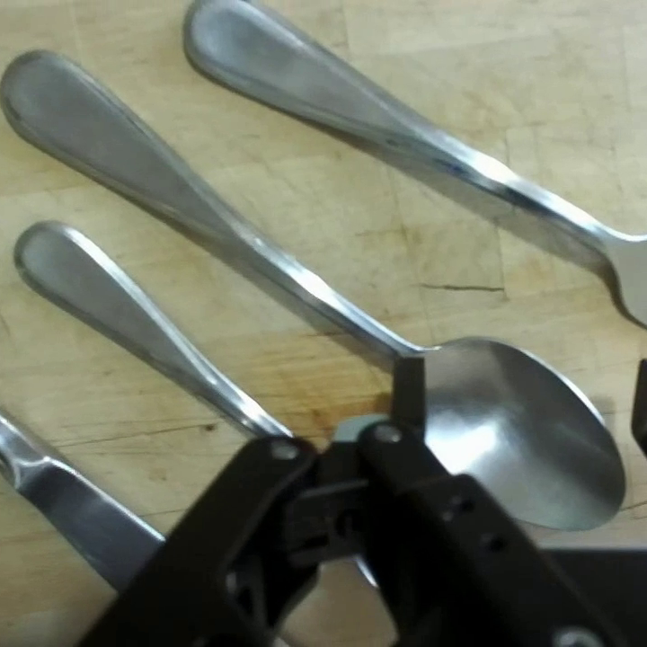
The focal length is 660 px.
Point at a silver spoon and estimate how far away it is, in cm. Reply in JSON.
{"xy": [517, 432], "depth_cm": 17.8}
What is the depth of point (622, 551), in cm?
9.5
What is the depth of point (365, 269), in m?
0.184
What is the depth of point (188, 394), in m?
0.185
